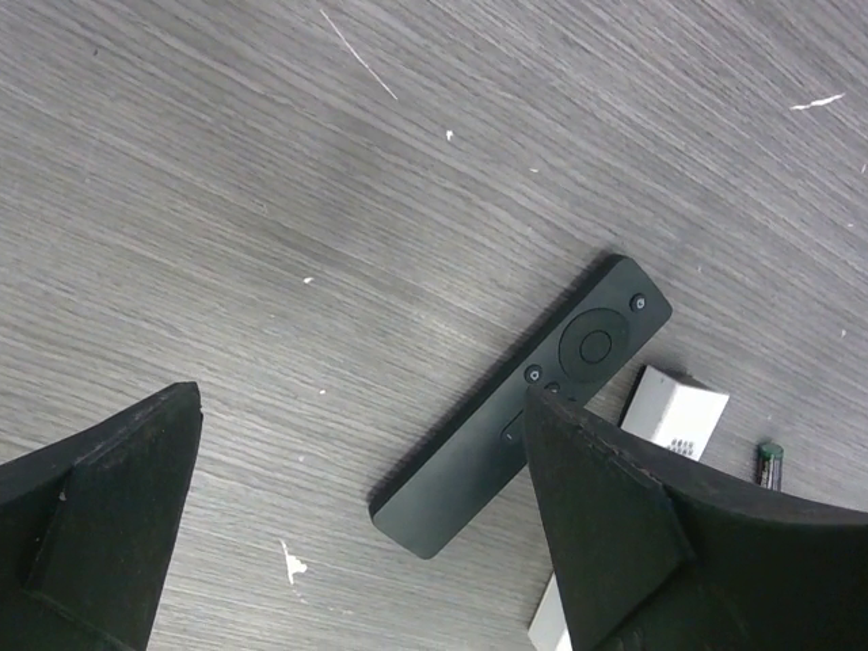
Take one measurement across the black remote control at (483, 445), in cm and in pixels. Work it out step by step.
Physical size ≈ 14.9 cm
Opposite edges: (393, 538), (647, 278)
Apparent size = √((647 − 393)² + (538 − 278)²) = 363 px
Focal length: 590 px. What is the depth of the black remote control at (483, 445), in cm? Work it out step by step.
Distance from the camera = focal length × physical size ÷ apparent size = 590 × 14.9 ÷ 363 = 24.2 cm
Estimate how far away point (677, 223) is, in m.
0.243
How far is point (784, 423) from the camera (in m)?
0.292
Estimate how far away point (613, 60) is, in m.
0.215
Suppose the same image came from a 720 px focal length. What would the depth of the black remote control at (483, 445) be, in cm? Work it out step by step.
Distance from the camera = focal length × physical size ÷ apparent size = 720 × 14.9 ÷ 363 = 29.6 cm
